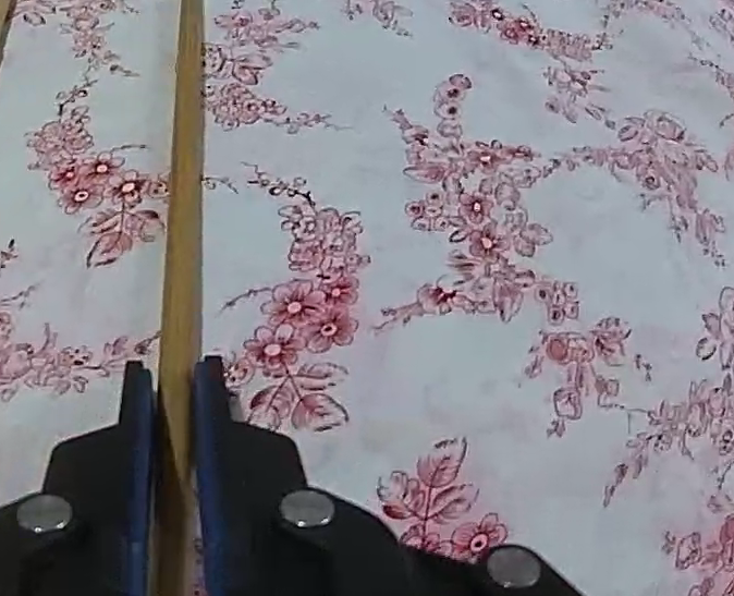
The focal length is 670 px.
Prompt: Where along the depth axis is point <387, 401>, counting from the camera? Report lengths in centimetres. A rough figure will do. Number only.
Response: 14

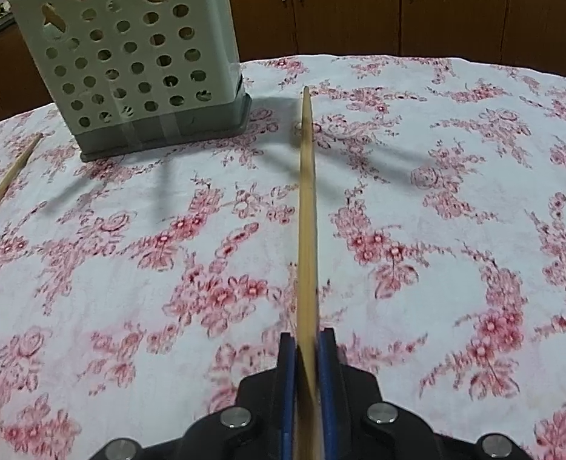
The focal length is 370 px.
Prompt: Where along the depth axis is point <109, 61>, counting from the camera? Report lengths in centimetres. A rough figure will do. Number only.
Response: 19

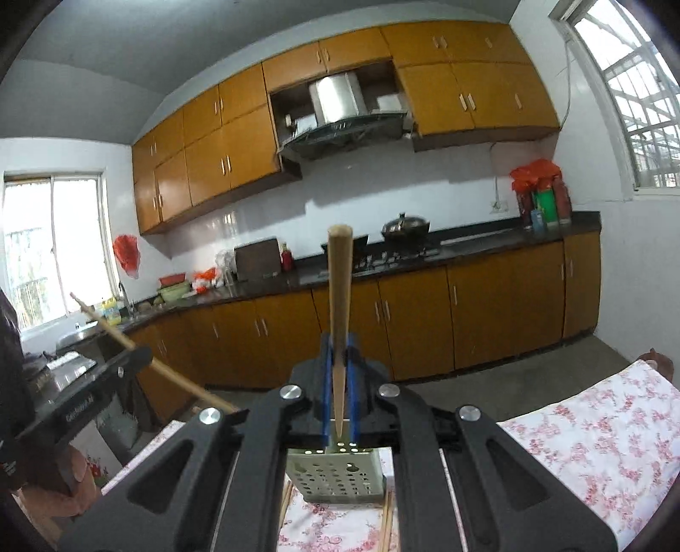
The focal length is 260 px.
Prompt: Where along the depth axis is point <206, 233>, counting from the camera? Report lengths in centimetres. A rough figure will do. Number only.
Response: 223

